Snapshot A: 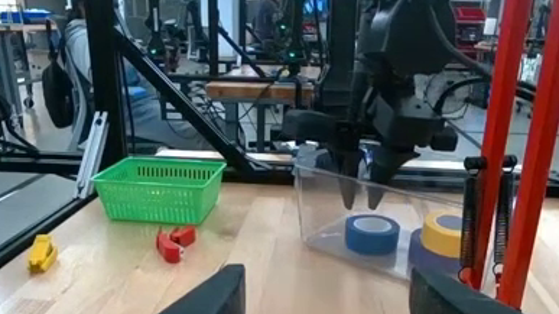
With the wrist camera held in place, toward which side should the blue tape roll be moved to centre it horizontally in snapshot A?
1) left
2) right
1
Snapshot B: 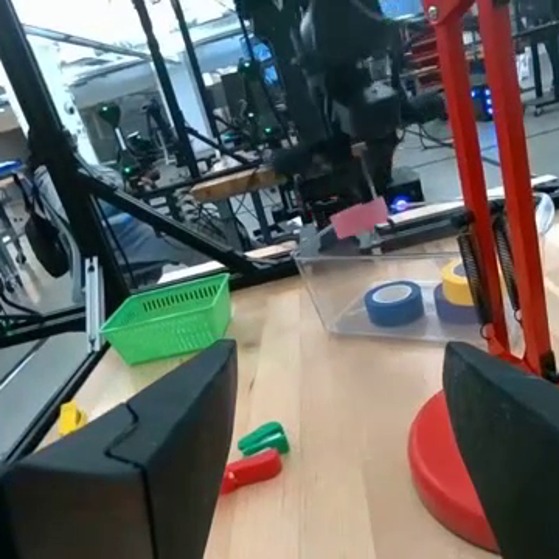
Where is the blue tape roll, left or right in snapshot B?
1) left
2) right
2
